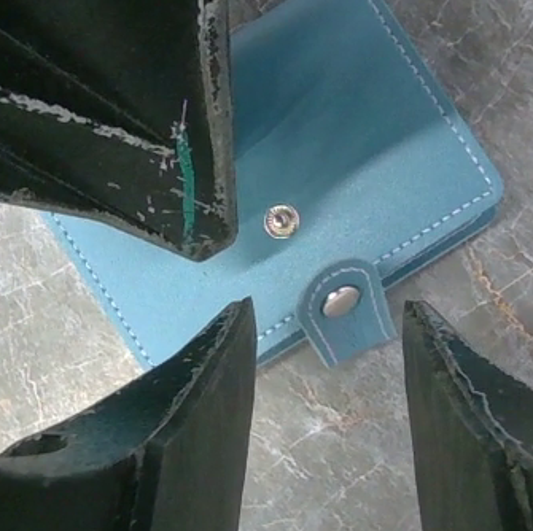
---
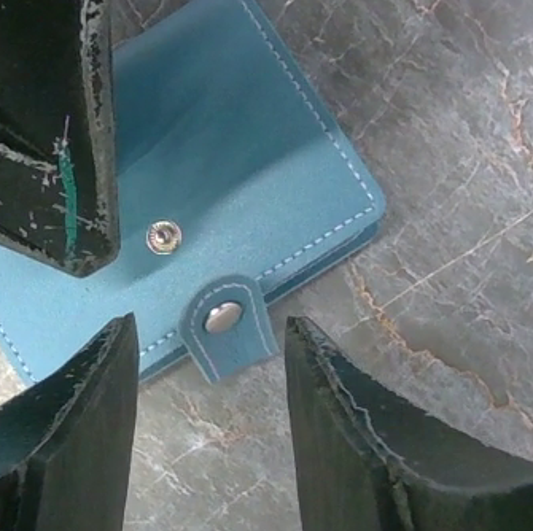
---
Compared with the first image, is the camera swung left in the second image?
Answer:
no
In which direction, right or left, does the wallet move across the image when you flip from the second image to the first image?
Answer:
right
